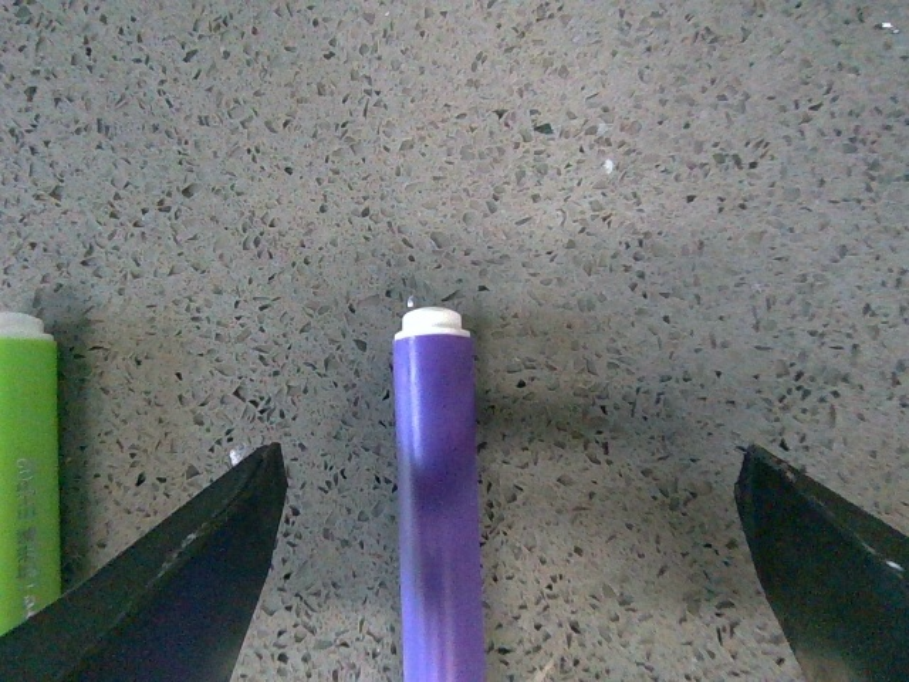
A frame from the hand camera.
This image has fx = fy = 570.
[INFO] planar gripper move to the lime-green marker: Left by 92 millimetres; down by 9 millimetres.
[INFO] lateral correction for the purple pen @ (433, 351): Left by 13 millimetres.
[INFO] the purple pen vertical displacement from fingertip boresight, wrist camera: Up by 16 millimetres.
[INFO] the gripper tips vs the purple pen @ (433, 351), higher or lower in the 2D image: Lower.
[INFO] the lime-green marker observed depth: 110 millimetres.
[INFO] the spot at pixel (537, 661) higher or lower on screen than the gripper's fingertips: Lower.
